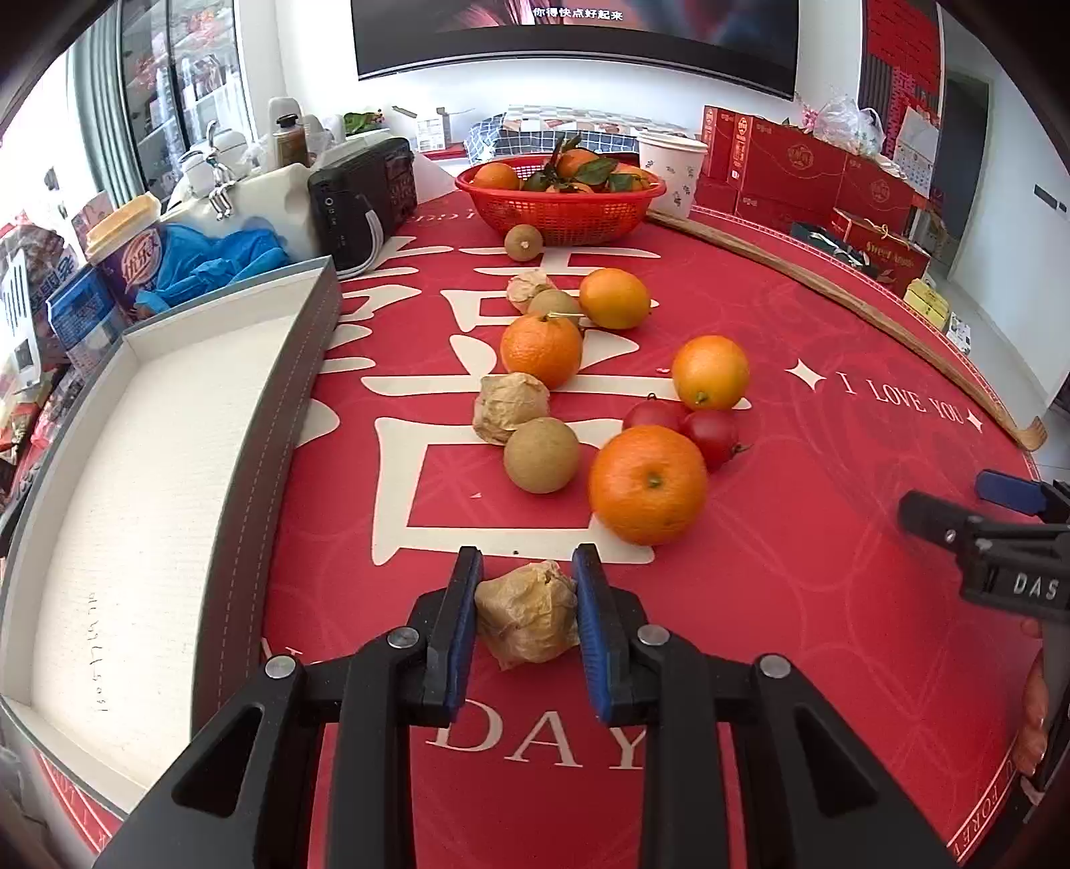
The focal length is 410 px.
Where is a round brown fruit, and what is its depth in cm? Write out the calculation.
Location: (540, 455)
Edges: (520, 489), (564, 424)
Apparent size = sqrt((564 - 520)^2 + (489 - 424)^2) = 78 px
Physical size ≈ 2.6 cm
Depth = focal length * physical size / apparent size = 410 * 2.6 / 78 = 13.7 cm
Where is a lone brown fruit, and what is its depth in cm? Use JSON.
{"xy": [522, 242], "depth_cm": 24.8}
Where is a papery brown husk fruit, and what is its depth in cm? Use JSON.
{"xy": [527, 613], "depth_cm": 9.6}
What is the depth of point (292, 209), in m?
0.226
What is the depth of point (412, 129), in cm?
128.3
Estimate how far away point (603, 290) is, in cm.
18.8
